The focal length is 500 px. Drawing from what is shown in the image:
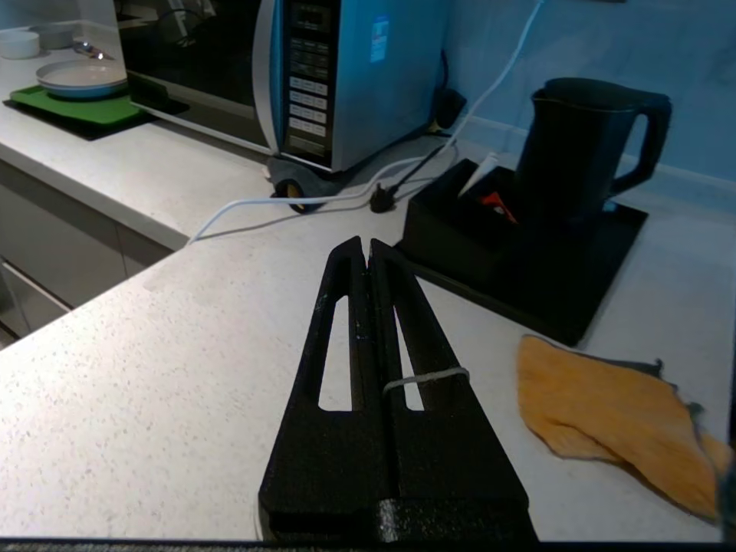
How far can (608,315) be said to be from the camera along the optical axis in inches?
23.67

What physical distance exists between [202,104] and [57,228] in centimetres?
40.4

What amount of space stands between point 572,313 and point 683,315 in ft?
0.477

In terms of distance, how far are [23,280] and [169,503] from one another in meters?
1.130

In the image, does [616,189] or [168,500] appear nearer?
[168,500]

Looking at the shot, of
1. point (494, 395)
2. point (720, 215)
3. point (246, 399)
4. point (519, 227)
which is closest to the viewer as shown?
point (246, 399)

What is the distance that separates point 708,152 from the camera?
84.0cm

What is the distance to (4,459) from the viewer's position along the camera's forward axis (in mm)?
371

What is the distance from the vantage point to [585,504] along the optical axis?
0.407 meters

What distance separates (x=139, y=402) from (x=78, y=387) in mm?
63

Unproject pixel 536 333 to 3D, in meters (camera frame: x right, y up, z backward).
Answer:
(0.181, -0.063, -0.561)

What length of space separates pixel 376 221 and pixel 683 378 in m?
0.404

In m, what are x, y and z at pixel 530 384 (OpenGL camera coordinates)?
(0.154, -0.104, -0.492)

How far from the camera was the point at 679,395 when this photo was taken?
51.1cm

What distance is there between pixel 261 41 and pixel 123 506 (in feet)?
1.963

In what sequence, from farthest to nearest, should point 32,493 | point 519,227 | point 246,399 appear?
point 519,227
point 246,399
point 32,493

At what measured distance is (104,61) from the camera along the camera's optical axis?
3.596 ft

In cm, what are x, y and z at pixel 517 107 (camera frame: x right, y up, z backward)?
(27.0, 30.9, -94.4)

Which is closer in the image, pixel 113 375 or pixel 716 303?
pixel 113 375

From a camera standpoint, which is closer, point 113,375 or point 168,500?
point 168,500

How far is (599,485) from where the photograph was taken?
0.422 metres

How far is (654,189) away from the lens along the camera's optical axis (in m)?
0.872

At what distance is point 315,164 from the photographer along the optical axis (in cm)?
76.6
